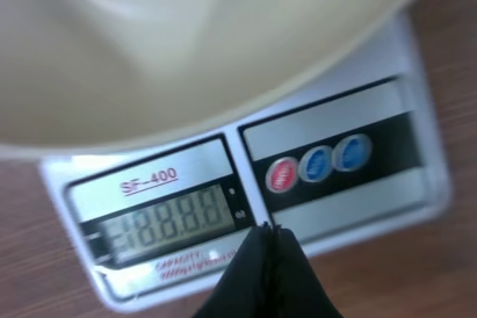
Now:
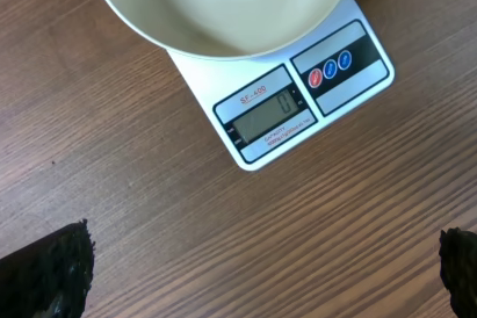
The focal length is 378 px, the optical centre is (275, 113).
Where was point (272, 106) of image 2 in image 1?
[183, 208]
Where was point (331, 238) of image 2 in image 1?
out of view
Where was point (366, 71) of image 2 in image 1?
[388, 183]
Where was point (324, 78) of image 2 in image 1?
[300, 179]
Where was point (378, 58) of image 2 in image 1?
[419, 166]
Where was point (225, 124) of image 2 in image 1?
[85, 223]
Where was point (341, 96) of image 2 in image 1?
[325, 220]
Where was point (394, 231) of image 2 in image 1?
out of view
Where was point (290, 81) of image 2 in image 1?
[230, 171]
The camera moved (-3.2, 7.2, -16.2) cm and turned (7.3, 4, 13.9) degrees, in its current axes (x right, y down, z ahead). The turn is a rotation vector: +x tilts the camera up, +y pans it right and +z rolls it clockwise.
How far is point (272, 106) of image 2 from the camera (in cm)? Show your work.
Match in image 1: (183, 208)
Lens distortion: small
Without the rotation = (183, 208) rotated by (-7.3, -4, -13.9) degrees = (183, 287)
Shift in y = 287 - 106 = 181 px
Pixels from centre = 287 - 113 = 174 px
Depth = (focal length * move down - pixels from centre * move ahead) / shift = (378 * 7.2 - 174 * (-16.2)) / 181 = (2721.6 - (-2818.8)) / 181 = 5540.4 / 181 = 30.6 cm
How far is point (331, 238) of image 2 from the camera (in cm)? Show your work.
Match in image 1: out of view, so can't triangulate
Depth by eye ~ 32.0 cm
